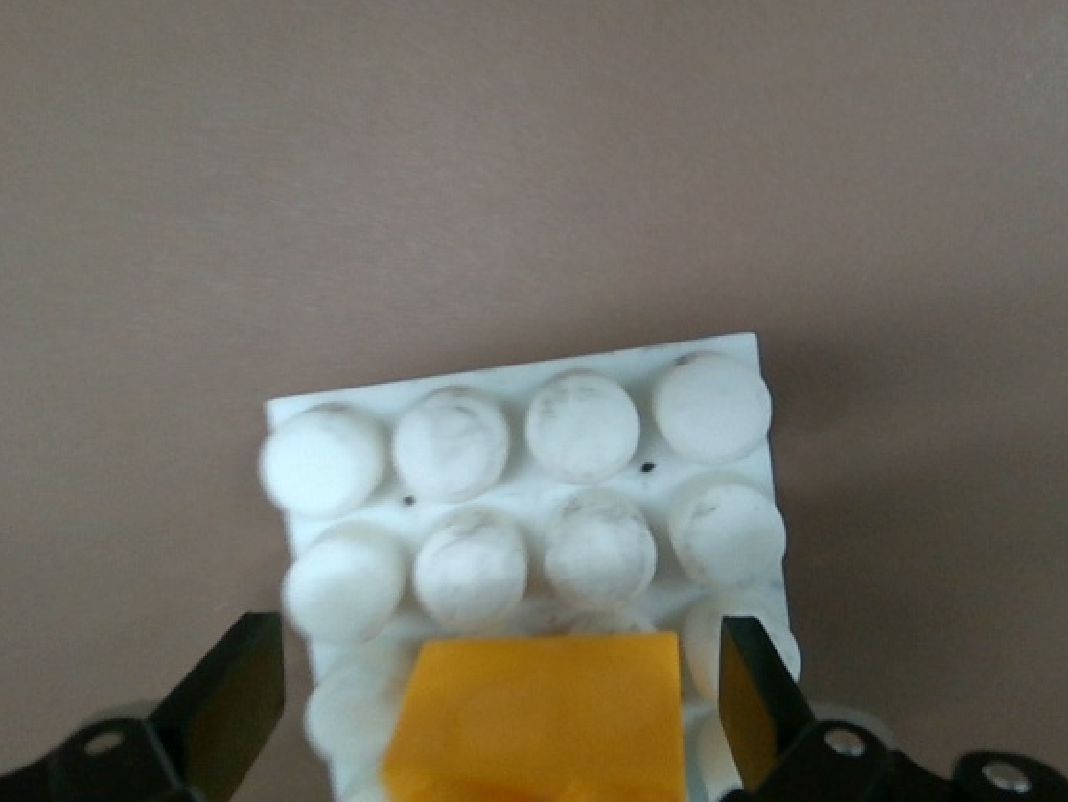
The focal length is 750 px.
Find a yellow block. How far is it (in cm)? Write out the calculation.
Position in the image: (547, 716)
Opposite edges: (399, 717), (679, 717)
Size in pixels = 679 - 399 = 280 px
Physical size ≈ 6.0 cm
Distance = focal length · physical size / size in pixels = 750 · 6.0 / 280 = 16.1 cm
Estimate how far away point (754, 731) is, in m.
0.12
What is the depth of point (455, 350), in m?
0.20
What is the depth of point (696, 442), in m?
0.18
